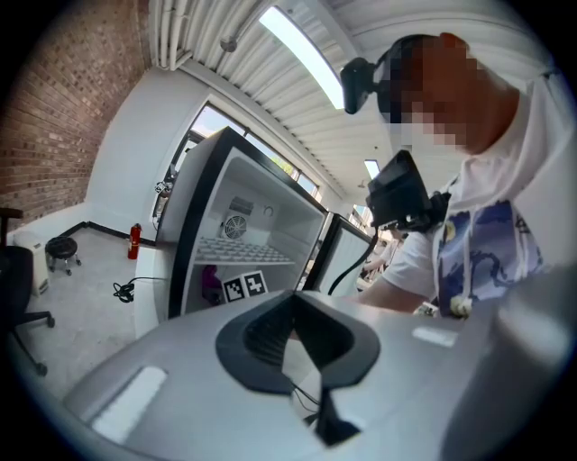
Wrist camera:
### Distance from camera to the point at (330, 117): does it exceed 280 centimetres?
No

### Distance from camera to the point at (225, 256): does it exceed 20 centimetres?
Yes

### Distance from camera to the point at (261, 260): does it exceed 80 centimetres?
No

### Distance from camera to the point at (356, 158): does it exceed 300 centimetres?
No

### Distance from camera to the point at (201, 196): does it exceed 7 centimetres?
Yes

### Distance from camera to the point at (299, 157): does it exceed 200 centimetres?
Yes

